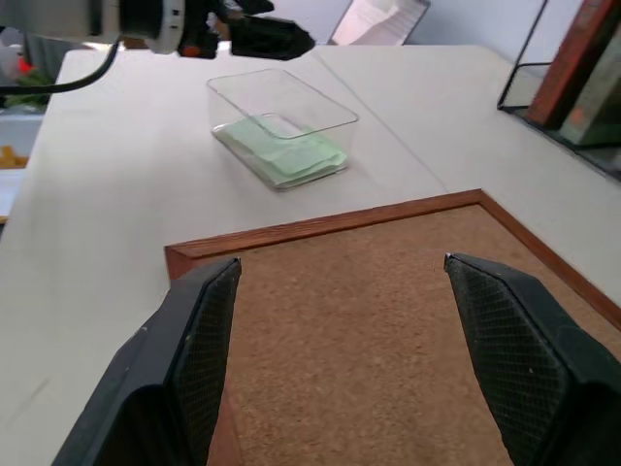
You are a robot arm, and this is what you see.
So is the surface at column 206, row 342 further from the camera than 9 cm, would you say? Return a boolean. false
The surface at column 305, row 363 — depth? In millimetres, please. 211 mm
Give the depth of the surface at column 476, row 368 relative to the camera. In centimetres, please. 8.7 cm
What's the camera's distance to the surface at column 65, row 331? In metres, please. 0.225 m
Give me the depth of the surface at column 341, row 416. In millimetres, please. 192 mm
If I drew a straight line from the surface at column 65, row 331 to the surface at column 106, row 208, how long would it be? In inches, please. 4.7 in
